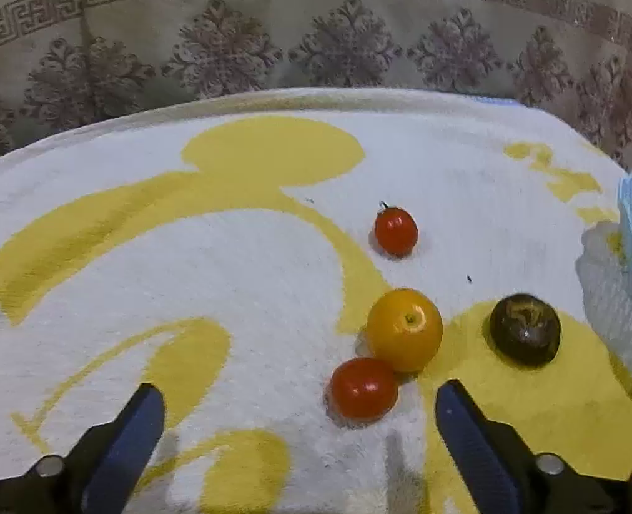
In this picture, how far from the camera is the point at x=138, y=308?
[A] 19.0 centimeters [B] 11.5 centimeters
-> A
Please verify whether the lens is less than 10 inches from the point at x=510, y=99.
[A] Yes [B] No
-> B
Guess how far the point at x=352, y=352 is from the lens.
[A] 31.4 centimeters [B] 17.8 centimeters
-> B
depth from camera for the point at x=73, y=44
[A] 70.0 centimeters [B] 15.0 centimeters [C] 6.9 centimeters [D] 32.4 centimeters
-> D
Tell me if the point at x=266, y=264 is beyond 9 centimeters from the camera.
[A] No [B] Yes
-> B
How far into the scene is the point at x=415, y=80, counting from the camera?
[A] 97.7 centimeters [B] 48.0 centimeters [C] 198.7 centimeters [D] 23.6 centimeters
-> B
